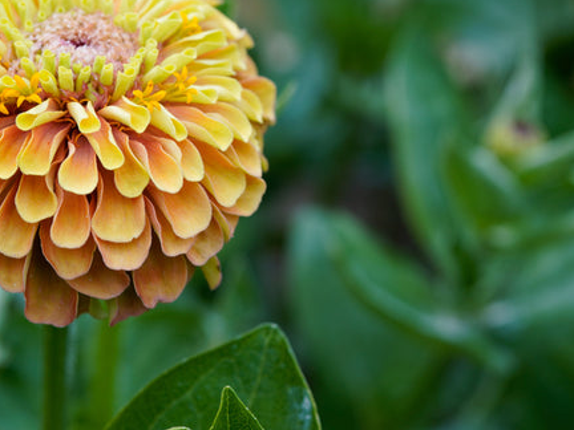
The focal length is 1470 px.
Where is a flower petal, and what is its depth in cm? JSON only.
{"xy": [48, 295], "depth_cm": 25.1}
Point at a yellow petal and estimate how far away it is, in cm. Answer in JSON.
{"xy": [12, 230], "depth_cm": 24.5}
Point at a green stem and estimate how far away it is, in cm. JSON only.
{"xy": [105, 373], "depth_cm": 32.6}
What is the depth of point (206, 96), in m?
0.259
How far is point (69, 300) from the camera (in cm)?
25.1
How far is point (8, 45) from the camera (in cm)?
26.6
